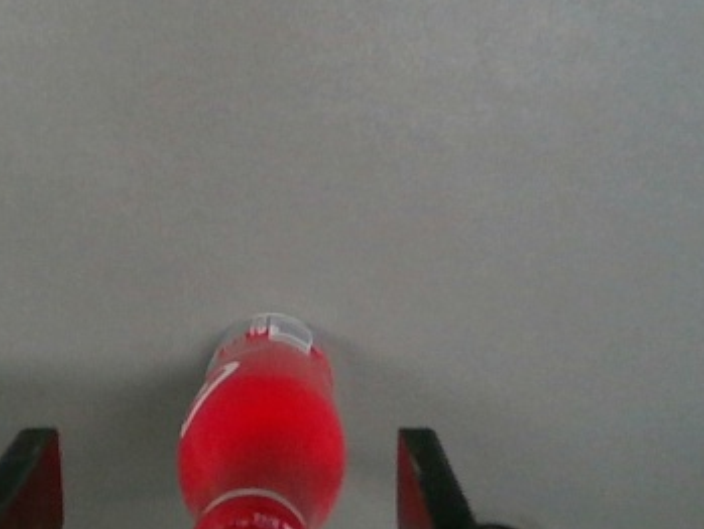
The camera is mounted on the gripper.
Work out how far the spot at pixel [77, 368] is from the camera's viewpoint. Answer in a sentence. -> The estimated depth of the spot at pixel [77, 368] from the camera is 335 mm.
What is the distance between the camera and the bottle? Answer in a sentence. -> Looking through the camera, the bottle is about 193 mm away.
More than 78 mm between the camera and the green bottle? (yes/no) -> I don't see any green bottle in this image.
